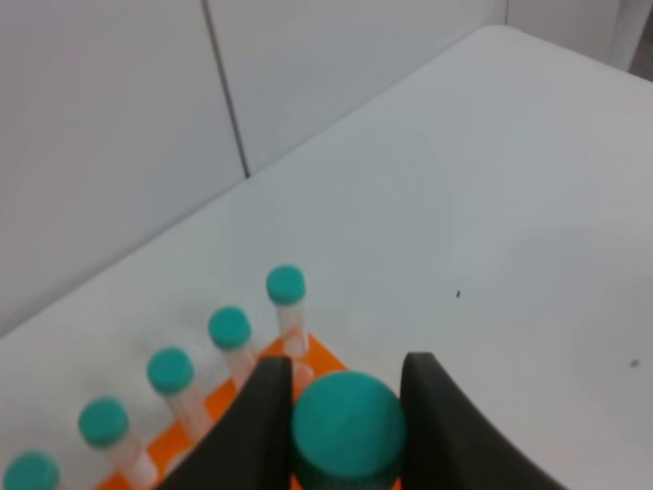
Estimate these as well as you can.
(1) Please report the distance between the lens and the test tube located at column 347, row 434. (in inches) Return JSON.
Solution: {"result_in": 4.1}
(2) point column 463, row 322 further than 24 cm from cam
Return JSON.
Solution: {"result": true}
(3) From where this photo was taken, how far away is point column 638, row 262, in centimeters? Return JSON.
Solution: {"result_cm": 46.0}
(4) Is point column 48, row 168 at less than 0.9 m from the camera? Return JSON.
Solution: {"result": true}
